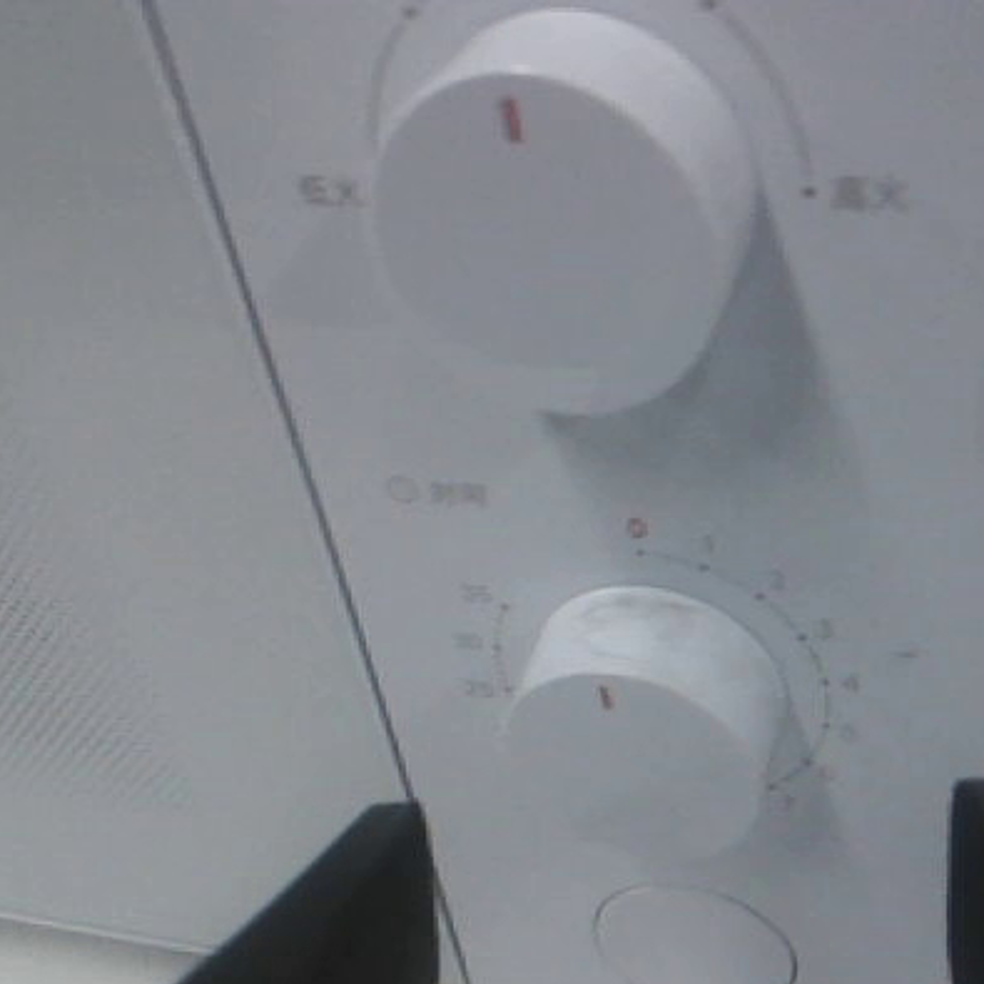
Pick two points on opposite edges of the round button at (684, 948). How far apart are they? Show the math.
Actual size ≈ 3.5 cm
Edges: (595, 934), (796, 967)
Size in the image = sqrt((796 - 595)^2 + (967 - 934)^2) = 204 px
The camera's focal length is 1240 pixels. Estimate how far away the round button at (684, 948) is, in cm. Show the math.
Depth = focal length * actual size / size in the image = 1240 * 3.5 / 204 = 21.3 cm
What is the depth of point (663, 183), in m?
0.115
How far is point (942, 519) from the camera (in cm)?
15.0
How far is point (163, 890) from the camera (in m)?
0.245
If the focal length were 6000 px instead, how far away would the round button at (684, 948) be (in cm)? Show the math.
Depth = focal length * actual size / size in the image = 6000 * 3.5 / 204 = 102.9 cm
